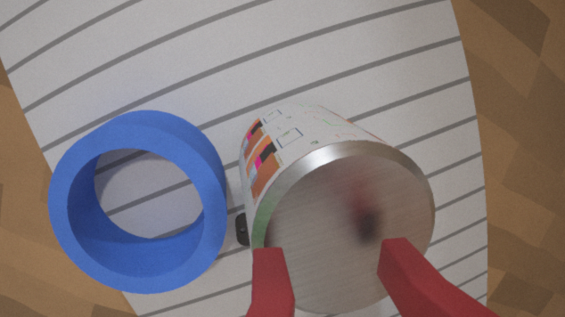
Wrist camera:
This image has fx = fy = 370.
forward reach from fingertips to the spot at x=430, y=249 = 0.121 m.
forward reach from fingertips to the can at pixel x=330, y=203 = 0.011 m.
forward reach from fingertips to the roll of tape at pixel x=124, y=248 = 0.097 m.
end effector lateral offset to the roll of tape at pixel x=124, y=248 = 0.102 m left.
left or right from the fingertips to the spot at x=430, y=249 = Right.
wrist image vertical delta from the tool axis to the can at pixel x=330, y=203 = 0.017 m up.
